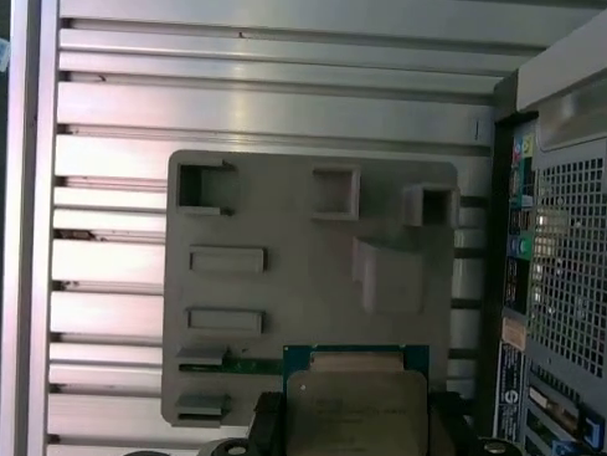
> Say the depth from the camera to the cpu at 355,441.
14.8 centimeters from the camera.
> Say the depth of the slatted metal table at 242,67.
37.3 centimeters from the camera.
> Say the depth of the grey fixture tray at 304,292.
37.3 centimeters from the camera.
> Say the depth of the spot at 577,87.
24.7 centimeters from the camera.
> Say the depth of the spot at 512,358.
36.0 centimeters from the camera.
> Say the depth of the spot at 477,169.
37.4 centimeters from the camera.
